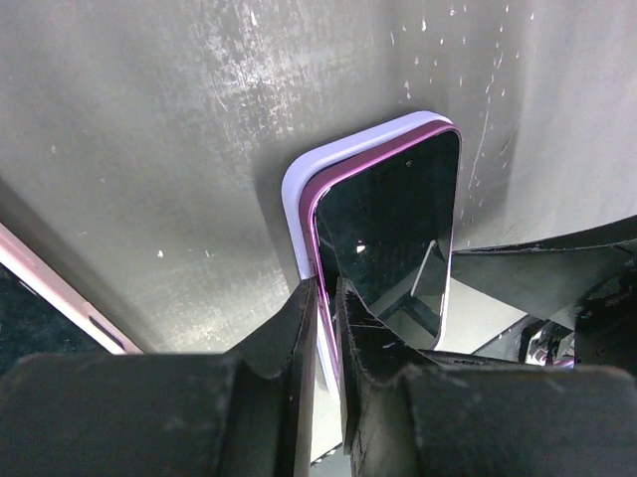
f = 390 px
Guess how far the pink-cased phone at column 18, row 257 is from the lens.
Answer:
9.8 cm
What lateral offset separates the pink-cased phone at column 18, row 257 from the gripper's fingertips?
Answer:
7.9 cm left
